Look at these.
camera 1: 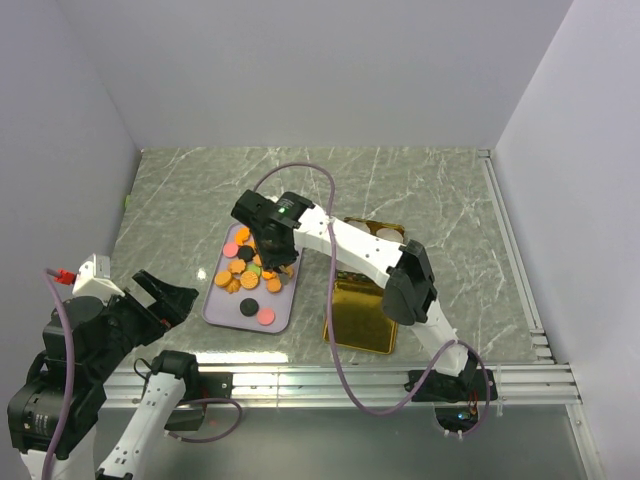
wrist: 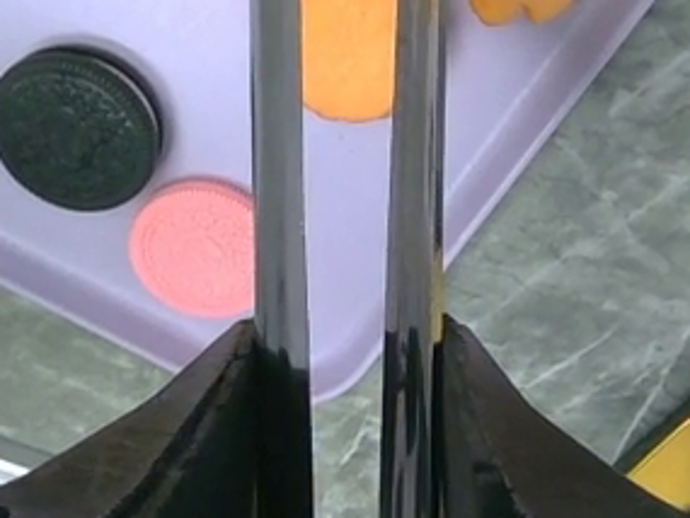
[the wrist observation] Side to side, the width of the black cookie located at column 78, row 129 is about 1.8 inches.
